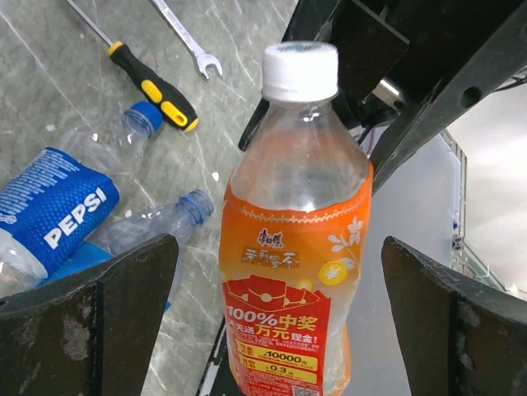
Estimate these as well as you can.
**Question:** Of the two ends of the x-interval covering the orange bottle at x=296, y=210 and the screwdriver shaft at x=109, y=43, which, left or right, is set by the orange bottle at x=296, y=210?
**Answer:** right

**Question:** If I tell you to grab whichever is farther right in the image, which do you take, the screwdriver shaft at x=109, y=43 or the wrench at x=204, y=59?
**Answer:** the wrench

**Question:** Would the screwdriver shaft at x=109, y=43 take up less of the picture if it were relocated to the orange bottle at x=296, y=210's position?
**Answer:** no

**Question:** In this frame rotated by 180 degrees, is the orange bottle at x=296, y=210 to the right or left of the wrench at x=204, y=59?
**Answer:** left

**Question:** A robot must reject the incorrect claim about distance to the camera. Which does it reject: the screwdriver shaft at x=109, y=43 is nearer or the orange bottle at x=296, y=210 is nearer?
**Answer:** the screwdriver shaft is nearer

**Question:** The yellow-handled screwdriver at x=160, y=92 gets reached by a sideways scan starting at the image centre if the scan goes which way, left or right?
**Answer:** left

